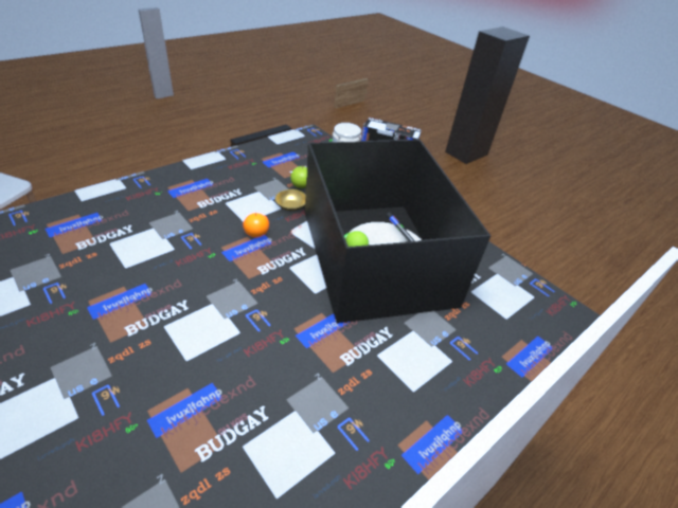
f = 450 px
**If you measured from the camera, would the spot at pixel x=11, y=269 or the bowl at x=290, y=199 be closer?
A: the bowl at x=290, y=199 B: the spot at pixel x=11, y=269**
B

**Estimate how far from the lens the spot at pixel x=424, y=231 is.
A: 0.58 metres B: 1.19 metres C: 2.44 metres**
B

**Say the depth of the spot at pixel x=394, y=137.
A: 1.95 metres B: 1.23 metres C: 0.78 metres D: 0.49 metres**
B

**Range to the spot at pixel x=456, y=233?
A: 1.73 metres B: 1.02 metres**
B

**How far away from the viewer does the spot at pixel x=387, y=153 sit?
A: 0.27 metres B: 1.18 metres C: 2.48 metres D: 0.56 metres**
B

